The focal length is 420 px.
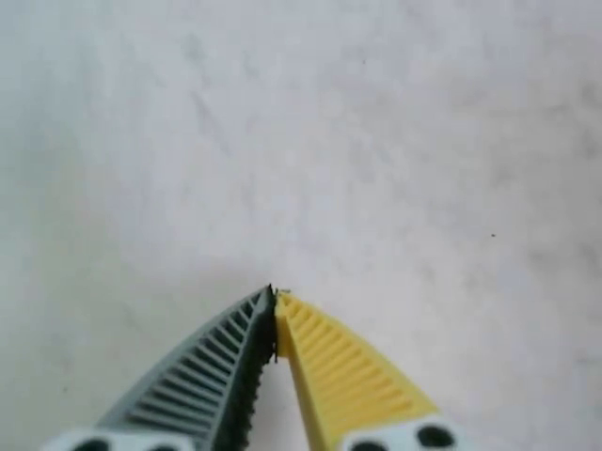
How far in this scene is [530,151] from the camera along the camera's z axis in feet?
0.471

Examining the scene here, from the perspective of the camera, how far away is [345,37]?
0.159m

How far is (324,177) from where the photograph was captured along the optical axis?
15.1 centimetres

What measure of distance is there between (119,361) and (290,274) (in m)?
0.067

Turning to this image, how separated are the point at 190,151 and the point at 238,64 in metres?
0.038

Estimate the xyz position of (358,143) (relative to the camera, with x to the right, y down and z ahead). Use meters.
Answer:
(0.020, -0.030, 0.152)

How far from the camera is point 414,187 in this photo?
0.481 feet

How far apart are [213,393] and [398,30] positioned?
0.137 m

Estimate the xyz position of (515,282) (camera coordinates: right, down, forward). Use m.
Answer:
(0.069, 0.018, 0.138)

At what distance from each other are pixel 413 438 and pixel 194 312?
9.5 centimetres

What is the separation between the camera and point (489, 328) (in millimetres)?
136

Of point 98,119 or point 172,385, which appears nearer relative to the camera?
point 172,385

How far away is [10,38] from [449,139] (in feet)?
0.597

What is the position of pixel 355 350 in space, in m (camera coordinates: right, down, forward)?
(0.012, 0.029, 0.099)

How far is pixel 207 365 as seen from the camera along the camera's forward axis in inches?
3.72

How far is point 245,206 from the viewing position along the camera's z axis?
0.153 m

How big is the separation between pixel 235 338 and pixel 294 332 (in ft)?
0.049

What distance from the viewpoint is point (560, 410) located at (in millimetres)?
130

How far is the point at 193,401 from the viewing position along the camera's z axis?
8.4cm

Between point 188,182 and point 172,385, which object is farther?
point 188,182
